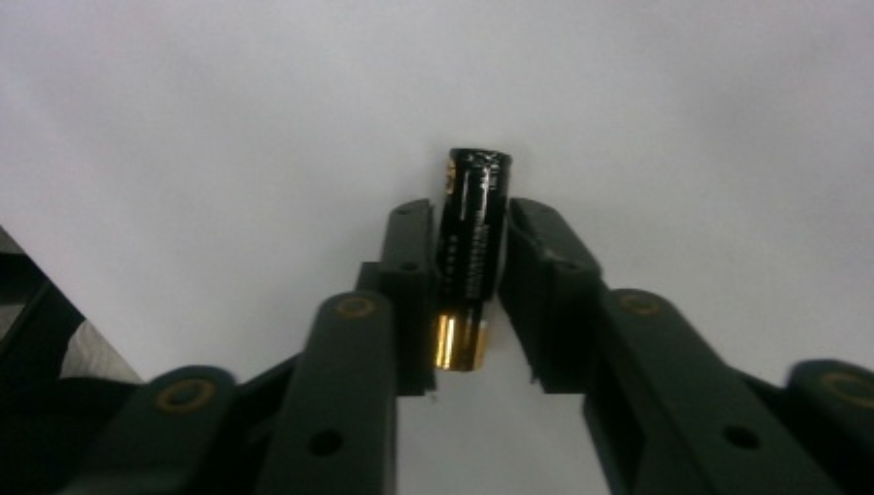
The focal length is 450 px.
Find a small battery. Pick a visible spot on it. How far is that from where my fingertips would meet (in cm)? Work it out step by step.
Where the fingertips would meet: at (471, 273), depth: about 11.2 cm
Small battery: at (477, 168), depth: about 9.0 cm
Ahead = object depth - fingertip depth = 9.0 - 11.2 = -2.2 cm
Right of the fingertips: about -0.1 cm
Down from the fingertips: about -2.2 cm
Straight-line distance = sqrt(ahead^2 + right^2 + down^2) = sqrt((-2.2)^2 + (-0.1)^2 + (-2.2)^2) = 3.1 cm
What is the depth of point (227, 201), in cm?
11.1
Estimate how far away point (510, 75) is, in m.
0.103
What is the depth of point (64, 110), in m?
0.111
